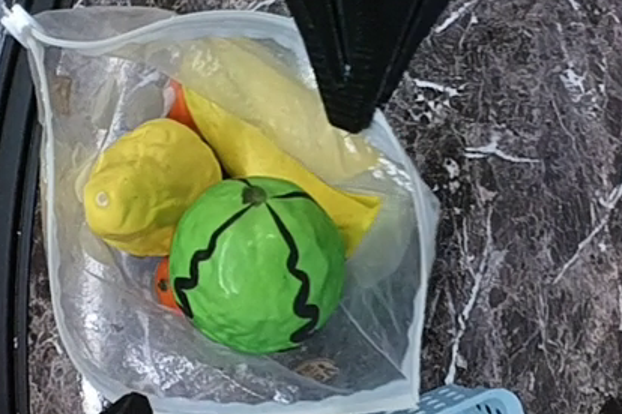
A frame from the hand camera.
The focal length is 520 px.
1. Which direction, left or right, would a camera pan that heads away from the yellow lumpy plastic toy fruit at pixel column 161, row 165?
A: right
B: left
A: right
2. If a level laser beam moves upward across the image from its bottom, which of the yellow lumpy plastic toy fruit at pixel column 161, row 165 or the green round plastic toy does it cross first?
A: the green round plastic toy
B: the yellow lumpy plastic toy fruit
A: the green round plastic toy
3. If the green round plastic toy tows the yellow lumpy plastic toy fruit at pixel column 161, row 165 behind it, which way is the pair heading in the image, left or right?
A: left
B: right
B: right
